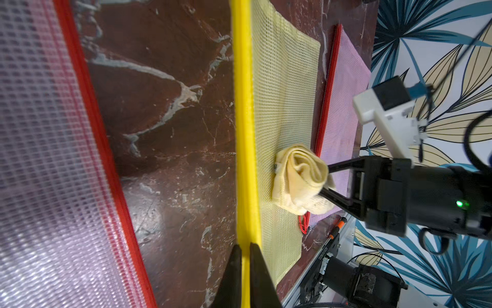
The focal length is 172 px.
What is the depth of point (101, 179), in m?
0.102
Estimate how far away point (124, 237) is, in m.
0.114
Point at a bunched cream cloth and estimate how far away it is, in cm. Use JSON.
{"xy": [300, 179], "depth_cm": 18.9}
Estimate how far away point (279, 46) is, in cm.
19.2
